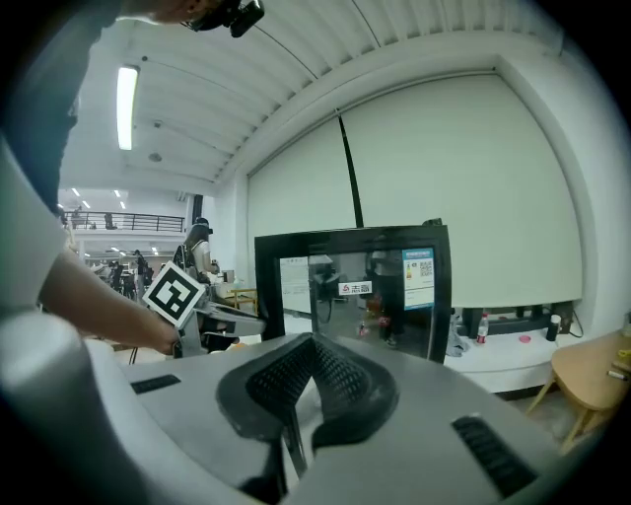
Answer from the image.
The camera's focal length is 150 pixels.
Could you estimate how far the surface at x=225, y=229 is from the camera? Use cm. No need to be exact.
around 227 cm
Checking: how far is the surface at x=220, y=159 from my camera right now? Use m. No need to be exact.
around 2.01 m
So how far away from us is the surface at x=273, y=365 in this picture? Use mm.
around 66 mm
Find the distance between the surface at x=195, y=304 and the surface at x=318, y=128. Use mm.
around 1948 mm
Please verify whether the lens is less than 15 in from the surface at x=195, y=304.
yes
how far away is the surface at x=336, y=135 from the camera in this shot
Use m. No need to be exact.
around 1.26 m
